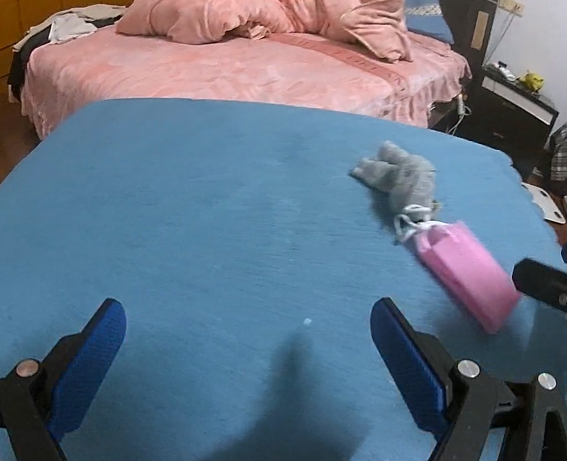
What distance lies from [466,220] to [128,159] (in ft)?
1.002

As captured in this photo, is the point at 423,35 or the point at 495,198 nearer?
the point at 495,198

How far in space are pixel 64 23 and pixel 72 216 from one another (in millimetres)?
1329

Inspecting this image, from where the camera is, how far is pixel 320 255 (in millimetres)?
204

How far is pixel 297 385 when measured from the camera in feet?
0.464

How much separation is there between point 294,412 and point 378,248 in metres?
0.124

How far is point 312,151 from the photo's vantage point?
0.294 meters

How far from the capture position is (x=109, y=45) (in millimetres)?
753

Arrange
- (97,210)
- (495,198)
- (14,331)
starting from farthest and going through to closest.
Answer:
1. (495,198)
2. (97,210)
3. (14,331)

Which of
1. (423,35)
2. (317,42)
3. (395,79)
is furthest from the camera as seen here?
(423,35)

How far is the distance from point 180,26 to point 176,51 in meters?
0.135

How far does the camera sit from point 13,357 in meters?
0.116

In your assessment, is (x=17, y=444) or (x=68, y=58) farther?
(x=68, y=58)

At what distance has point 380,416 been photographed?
0.133 metres

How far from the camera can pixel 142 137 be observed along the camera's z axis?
11.18 inches

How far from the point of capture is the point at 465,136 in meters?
1.583

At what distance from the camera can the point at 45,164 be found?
0.238 meters

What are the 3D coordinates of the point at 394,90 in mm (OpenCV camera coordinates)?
(299, -361, 753)

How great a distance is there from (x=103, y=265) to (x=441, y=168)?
0.325m

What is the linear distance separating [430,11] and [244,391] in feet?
6.787

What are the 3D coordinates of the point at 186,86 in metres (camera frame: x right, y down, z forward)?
(-0.163, -0.248, 0.495)

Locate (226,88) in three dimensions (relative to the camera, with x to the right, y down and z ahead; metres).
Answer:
(-0.095, -0.246, 0.512)

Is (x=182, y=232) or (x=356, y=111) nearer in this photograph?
(x=182, y=232)
